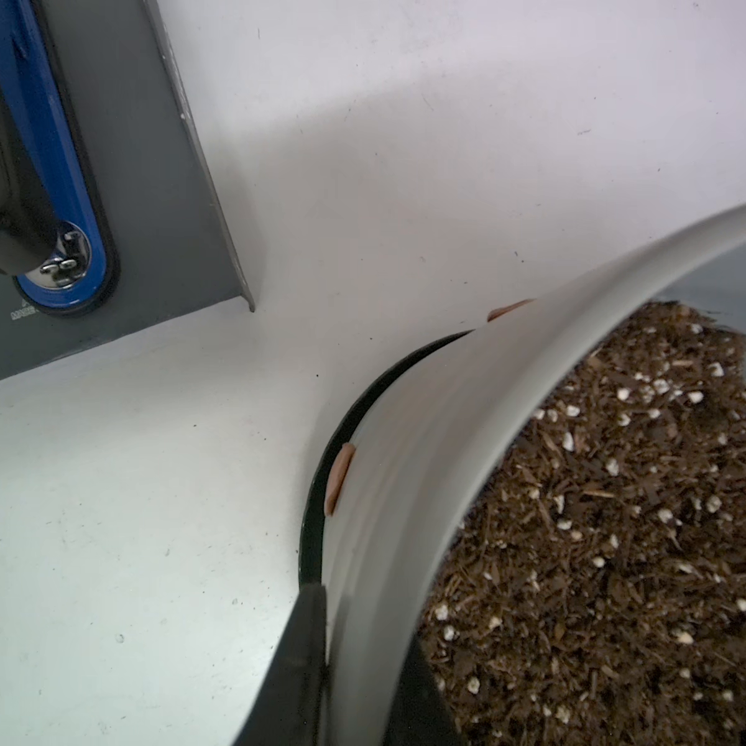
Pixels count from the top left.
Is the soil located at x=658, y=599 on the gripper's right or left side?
Right, as far as I can tell.
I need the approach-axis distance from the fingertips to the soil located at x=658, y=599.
2.1 cm forward.
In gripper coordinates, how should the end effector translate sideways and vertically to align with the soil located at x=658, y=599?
You'd move 9.4 cm right and 2.8 cm down.
